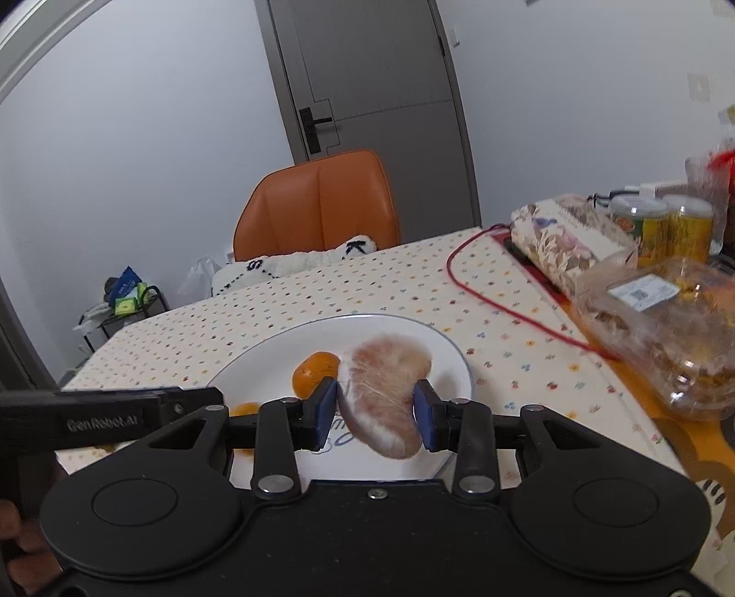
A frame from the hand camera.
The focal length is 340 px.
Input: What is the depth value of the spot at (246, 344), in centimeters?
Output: around 38.4 centimeters
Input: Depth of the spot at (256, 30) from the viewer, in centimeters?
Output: around 121.4 centimeters
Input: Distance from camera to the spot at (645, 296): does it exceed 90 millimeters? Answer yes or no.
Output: yes
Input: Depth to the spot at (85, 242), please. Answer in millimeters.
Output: around 1526 millimeters
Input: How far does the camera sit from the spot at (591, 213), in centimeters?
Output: around 30.1 centimeters
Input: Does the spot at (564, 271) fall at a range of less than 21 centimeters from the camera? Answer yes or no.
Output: no
